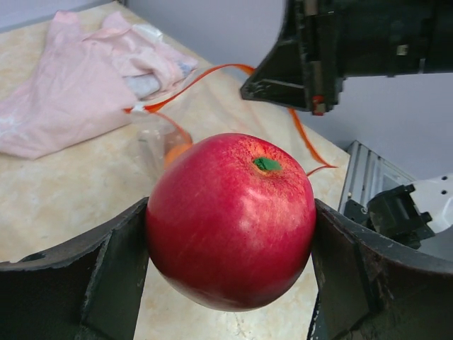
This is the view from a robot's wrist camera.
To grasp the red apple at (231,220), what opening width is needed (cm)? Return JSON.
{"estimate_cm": 6.7}
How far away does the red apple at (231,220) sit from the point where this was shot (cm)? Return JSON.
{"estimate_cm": 9.4}
